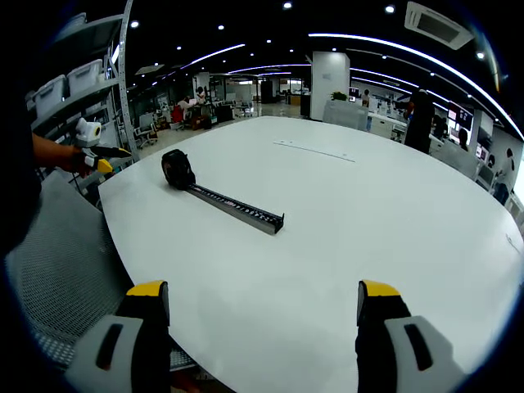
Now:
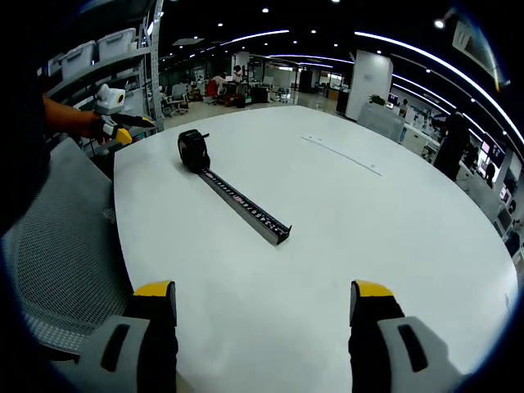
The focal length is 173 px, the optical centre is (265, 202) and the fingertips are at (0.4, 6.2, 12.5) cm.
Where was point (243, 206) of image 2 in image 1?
[236, 208]
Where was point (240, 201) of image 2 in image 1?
[231, 204]
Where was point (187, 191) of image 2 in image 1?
[177, 206]
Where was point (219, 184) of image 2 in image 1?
[209, 195]
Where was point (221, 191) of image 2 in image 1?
[212, 200]
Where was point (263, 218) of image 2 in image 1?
[256, 214]
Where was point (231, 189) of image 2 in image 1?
[220, 196]
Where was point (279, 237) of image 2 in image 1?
[276, 225]
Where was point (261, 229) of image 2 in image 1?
[256, 224]
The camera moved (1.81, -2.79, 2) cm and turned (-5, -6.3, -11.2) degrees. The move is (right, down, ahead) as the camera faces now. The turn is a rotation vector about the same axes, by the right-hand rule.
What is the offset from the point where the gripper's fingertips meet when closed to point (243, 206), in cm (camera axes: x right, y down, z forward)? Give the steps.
Same point in image 1: (236, 208)
Lens distortion: small
With the camera's turn undone = (236, 208) rotated by (5, 6.3, 11.2) degrees = (256, 189)
Shift in y = 189 - 206 = -17 px
Pixels from centre = 189 - 202 = -13 px
Depth = (focal length * move down - pixels from centre * move ahead) / shift = (173 * (-2.79) - (-13) * 2) / (-17) = (-482.67 - (-26)) / (-17) = -456.67 / (-17) = 26.9 cm
Right of the camera = (x - centre x) * depth / focal length = (243 - 265) * 26.9 / 173 = -3.4 cm
Down from the camera = (y - centre y) * depth / focal length = (206 - 202) * 26.9 / 173 = 0.6 cm
Offset = (right, down, depth) - fingertips = (-3.4, 0.6, 26.9) - (0.4, 6.2, 12.5) = (-3.8, -5.6, 14.4) cm
Between the fingers? no
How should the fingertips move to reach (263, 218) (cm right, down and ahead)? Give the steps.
Same point in image 1: (256, 214)
Lens distortion: small
With the camera's turn undone = (256, 214) rotated by (5, 6.3, 11.2) degrees = (274, 199)
Shift in y = 199 - 218 = -19 px
Pixels from centre = 199 - 202 = -3 px
Depth = (focal length * move down - pixels from centre * move ahead) / shift = (173 * (-2.79) - (-3) * 2) / (-19) = (-482.67 - (-6)) / (-19) = -476.67 / (-19) = 25.1 cm
Right of the camera = (x - centre x) * depth / focal length = (263 - 265) * 25.1 / 173 = -0.3 cm
Down from the camera = (y - centre y) * depth / focal length = (218 - 202) * 25.1 / 173 = 2.3 cm
Offset = (right, down, depth) - fingertips = (-0.3, 2.3, 25.1) - (0.4, 6.2, 12.5) = (-0.7, -3.9, 12.6) cm
Between the fingers? no
